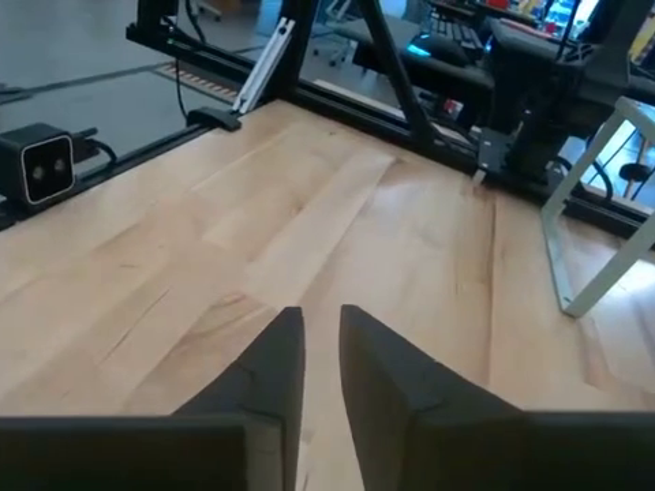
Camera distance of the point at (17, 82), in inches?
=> 82 inches from the camera.
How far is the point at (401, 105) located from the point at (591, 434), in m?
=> Straight line: 0.62 meters.
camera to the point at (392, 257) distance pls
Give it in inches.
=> 16 inches.
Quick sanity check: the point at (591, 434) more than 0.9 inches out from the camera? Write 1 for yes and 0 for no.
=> 1
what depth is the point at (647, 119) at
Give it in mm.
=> Looks like 424 millimeters.
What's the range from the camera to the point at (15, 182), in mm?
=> The depth is 275 millimeters.
